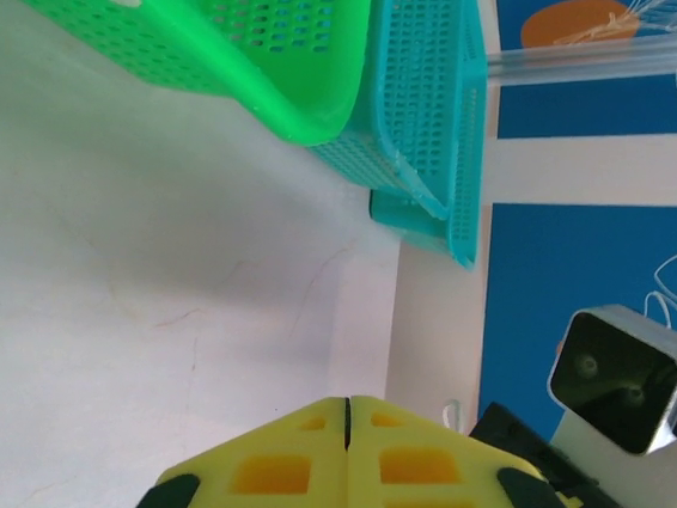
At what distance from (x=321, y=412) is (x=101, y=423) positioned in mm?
189

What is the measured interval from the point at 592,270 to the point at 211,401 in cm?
59.4

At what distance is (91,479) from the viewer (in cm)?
22.3

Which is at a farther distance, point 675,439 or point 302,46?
point 302,46

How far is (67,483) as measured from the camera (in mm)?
211

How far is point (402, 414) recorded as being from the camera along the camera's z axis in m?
0.082

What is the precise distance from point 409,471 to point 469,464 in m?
0.011

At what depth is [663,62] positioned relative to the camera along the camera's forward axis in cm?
69.0

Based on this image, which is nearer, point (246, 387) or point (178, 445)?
point (178, 445)

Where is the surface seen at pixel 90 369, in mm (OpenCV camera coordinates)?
(-116, 54, 219)

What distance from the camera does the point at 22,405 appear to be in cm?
19.0

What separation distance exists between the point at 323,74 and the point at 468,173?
54.8 centimetres

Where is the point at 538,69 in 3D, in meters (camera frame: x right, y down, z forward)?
(0.325, -0.299, 0.751)

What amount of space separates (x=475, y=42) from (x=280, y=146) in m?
0.472

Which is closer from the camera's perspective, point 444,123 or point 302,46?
point 302,46

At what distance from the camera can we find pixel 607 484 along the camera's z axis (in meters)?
0.176

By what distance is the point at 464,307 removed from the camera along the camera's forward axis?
73.2cm

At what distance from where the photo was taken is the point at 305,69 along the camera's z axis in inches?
9.44

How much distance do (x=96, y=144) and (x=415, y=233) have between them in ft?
1.311

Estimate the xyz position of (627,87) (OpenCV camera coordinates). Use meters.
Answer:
(0.447, -0.257, 0.715)

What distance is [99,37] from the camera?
0.591ft

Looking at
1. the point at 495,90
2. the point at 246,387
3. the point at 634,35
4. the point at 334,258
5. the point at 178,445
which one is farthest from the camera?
the point at 495,90

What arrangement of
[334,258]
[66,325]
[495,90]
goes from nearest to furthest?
[66,325]
[334,258]
[495,90]
